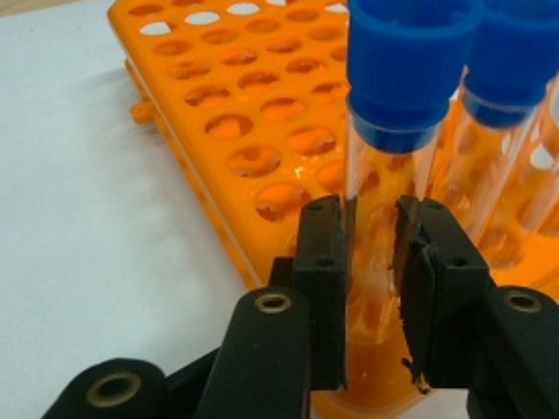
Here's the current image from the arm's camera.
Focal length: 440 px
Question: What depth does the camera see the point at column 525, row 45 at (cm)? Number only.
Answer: 6.9

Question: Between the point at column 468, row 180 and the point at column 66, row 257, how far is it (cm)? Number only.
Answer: 17.0

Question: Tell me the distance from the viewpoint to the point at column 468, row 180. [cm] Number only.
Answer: 8.5

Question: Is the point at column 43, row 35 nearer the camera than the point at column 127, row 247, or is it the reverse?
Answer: point at column 127, row 247

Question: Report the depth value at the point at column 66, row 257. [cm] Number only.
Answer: 19.5

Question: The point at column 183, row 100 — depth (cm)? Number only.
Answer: 18.1

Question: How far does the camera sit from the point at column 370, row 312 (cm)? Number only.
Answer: 8.5

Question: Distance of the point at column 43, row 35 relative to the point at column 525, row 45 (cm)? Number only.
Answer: 34.4

